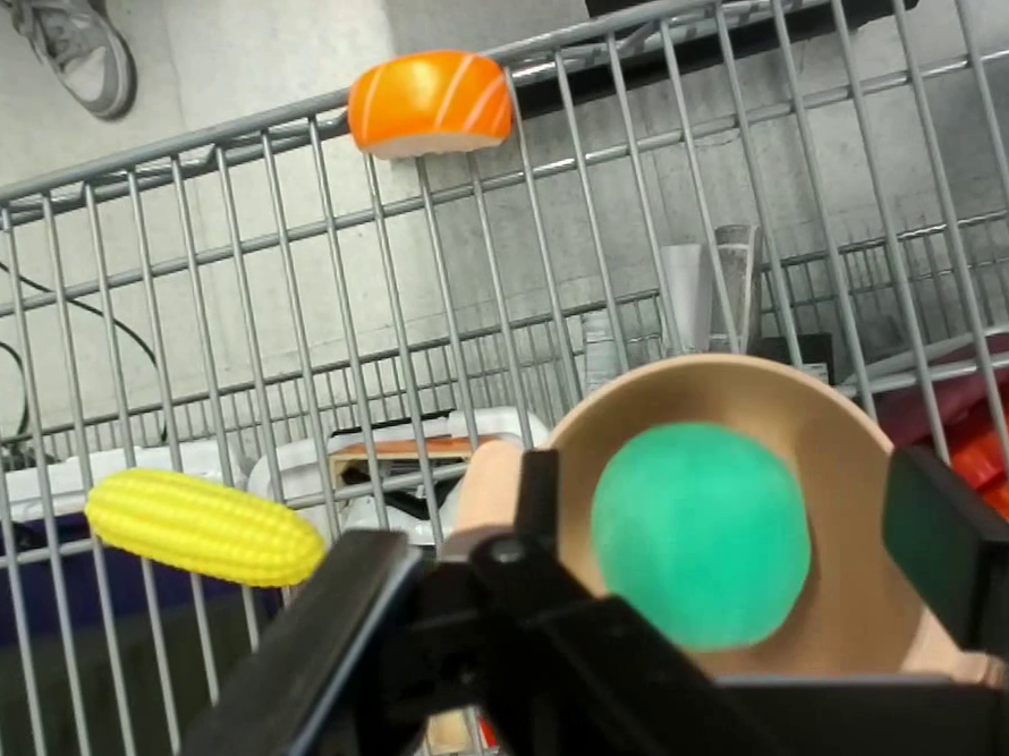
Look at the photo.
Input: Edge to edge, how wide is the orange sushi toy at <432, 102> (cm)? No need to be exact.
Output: 3cm.
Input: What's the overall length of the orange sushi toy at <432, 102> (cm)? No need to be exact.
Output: 6cm.
